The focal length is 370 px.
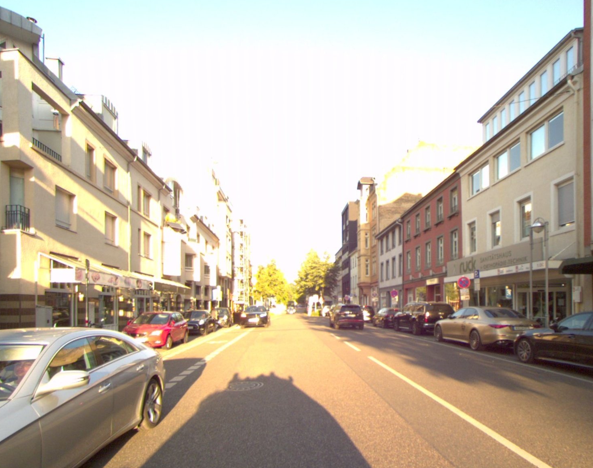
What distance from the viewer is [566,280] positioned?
12.6 meters

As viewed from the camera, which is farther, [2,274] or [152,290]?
[152,290]

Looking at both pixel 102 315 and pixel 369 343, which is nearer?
pixel 369 343

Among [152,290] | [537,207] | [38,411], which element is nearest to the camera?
[38,411]

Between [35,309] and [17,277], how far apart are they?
4.05 feet

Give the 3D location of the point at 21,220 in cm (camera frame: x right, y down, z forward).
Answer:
(-972, -33, 1479)

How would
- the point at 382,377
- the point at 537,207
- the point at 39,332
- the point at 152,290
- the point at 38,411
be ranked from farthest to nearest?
the point at 152,290 → the point at 537,207 → the point at 39,332 → the point at 382,377 → the point at 38,411

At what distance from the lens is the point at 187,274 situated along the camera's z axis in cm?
3506

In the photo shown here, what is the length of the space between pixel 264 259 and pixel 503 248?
5223cm

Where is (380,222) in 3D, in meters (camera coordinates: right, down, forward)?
(10.24, -1.24, 43.65)

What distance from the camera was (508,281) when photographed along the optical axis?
1597 centimetres

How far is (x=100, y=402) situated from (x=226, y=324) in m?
24.9

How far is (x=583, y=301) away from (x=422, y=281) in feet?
54.7

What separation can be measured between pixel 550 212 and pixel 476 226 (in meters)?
6.12

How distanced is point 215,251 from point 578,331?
3997 centimetres

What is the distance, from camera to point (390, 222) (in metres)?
43.7

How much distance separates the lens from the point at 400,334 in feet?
62.6

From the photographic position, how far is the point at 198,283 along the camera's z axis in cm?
3922

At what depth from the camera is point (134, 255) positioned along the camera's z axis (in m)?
23.7

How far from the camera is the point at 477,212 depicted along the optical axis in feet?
67.2

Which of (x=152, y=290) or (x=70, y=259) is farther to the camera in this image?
(x=152, y=290)

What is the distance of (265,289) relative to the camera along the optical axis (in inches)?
2200

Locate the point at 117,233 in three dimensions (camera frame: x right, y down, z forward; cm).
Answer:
(-956, 15, 2165)
